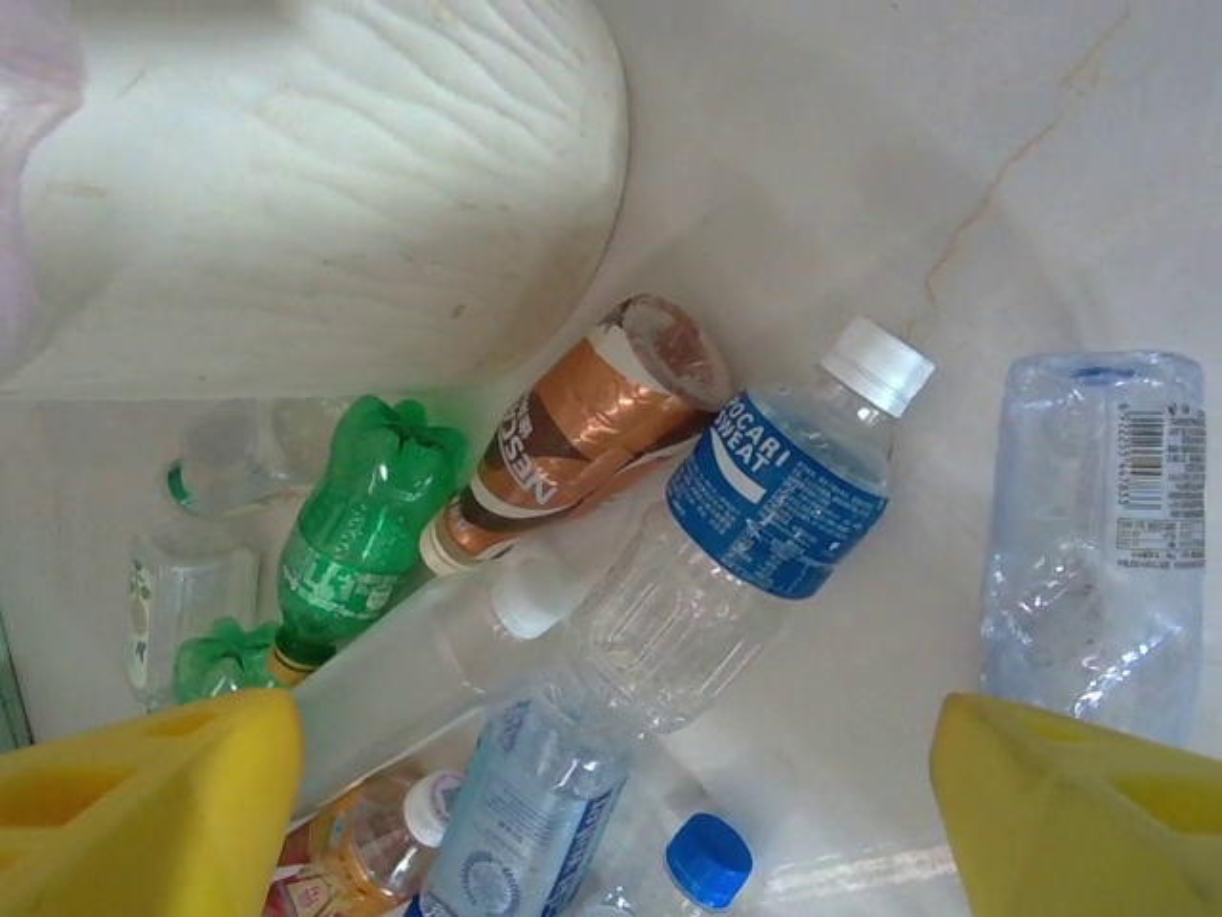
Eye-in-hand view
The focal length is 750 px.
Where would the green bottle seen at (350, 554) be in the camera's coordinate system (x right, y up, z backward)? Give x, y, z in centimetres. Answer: [-11.8, -4.4, -34.4]
